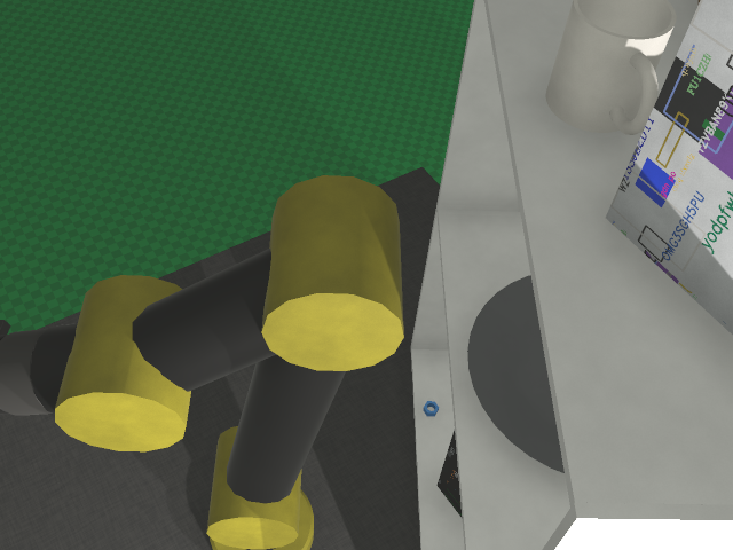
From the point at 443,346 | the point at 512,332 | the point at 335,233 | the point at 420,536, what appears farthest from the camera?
the point at 443,346

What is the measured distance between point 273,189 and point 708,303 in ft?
6.971

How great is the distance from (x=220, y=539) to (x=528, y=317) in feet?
1.390

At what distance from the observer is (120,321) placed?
622 millimetres

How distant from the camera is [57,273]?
7.461 ft

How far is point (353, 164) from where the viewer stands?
2.613 m

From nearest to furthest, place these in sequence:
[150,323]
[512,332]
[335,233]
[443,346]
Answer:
[335,233], [150,323], [512,332], [443,346]

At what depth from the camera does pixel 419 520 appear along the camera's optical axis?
1.042 meters

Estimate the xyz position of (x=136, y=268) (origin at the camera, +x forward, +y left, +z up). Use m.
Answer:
(2.300, 0.668, 0.018)

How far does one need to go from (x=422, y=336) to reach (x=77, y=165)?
5.766 feet

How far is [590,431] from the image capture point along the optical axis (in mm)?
430

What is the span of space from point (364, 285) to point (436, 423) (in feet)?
2.083

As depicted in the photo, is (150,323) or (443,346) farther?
(443,346)

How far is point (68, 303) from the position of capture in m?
2.213

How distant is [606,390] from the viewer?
44.7 centimetres

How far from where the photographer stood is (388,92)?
2850 millimetres

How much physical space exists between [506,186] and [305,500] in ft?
1.551

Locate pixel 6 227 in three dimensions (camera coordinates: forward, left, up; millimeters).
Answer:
(2368, 1079, 142)

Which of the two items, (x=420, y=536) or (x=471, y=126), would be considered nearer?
(x=471, y=126)

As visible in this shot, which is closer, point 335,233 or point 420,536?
point 335,233

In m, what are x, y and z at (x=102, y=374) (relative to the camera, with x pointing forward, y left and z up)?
(0.592, 0.198, -0.074)

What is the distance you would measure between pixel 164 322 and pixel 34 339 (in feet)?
0.435

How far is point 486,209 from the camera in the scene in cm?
95.5
